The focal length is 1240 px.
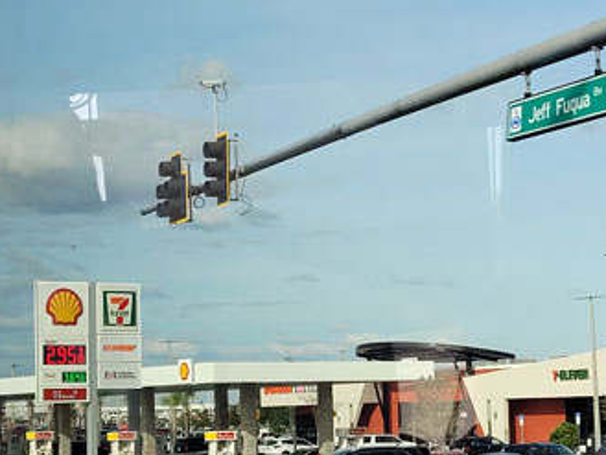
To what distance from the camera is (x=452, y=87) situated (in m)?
14.9

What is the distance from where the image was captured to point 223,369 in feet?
68.9

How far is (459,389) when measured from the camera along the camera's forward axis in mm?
23554

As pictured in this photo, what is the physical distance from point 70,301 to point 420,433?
17.6 m

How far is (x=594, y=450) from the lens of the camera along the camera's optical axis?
61.4 meters

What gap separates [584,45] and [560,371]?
52.6 m

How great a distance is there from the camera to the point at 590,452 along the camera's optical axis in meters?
62.1

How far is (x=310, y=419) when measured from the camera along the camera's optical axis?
134 ft

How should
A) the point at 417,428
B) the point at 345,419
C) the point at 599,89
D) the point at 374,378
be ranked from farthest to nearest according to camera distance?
the point at 417,428
the point at 345,419
the point at 374,378
the point at 599,89

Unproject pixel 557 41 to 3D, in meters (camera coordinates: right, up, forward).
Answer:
(2.74, 2.00, 13.51)

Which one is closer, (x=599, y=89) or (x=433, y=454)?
(x=599, y=89)

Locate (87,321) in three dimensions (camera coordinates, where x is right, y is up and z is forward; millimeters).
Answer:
(-5130, -2237, 29471)

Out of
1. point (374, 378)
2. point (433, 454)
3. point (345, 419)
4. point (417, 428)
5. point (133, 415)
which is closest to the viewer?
point (374, 378)

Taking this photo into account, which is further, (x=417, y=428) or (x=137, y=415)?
(x=137, y=415)

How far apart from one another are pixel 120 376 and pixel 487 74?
21.3 metres

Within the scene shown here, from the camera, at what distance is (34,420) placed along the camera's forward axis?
72.2 meters

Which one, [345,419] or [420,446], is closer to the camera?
[345,419]

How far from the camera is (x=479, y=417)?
5805 centimetres

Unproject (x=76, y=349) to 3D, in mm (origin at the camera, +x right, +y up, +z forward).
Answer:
(-5866, -3147, 32019)

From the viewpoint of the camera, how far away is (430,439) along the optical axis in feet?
121

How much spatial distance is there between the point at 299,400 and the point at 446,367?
1410 cm

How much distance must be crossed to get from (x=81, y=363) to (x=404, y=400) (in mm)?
14494

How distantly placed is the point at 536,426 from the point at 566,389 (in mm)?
5758
